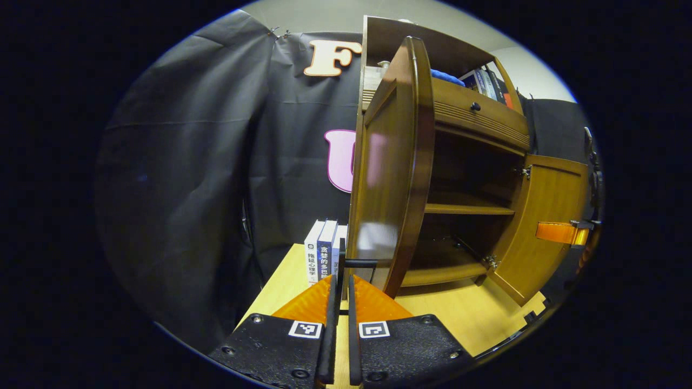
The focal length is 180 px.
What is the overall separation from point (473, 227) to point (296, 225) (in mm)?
840

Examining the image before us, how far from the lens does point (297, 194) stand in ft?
2.436

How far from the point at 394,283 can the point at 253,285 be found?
2.782 feet

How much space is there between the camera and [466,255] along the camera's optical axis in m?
0.602

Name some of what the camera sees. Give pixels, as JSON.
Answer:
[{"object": "light wooden table", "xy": [476, 318]}]

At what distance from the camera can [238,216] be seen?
22.57 inches

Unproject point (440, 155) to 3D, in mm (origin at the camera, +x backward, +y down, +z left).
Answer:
(-621, -195, -390)

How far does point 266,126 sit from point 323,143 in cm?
25.5

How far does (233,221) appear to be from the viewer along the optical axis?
54.5 centimetres

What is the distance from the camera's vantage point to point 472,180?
0.615 meters

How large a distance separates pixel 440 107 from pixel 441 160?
376 millimetres

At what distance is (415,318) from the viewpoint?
0.208 ft

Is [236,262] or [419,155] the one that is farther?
[236,262]

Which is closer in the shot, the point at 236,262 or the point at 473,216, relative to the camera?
the point at 236,262

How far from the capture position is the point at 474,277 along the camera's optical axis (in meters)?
0.481

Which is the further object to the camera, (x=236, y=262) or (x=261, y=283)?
(x=261, y=283)

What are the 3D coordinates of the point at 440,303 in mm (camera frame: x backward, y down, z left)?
(-407, 403, -314)

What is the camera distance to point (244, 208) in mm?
616
